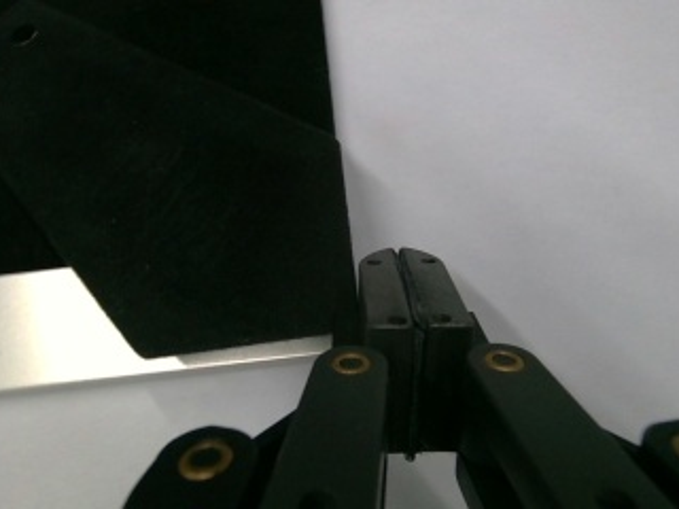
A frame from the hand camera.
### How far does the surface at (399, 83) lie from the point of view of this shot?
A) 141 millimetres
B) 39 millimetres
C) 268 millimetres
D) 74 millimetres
A

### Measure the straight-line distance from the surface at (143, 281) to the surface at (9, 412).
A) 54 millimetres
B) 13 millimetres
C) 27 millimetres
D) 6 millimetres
A

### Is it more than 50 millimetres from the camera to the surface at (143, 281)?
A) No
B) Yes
B

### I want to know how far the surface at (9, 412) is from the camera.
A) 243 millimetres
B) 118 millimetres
B

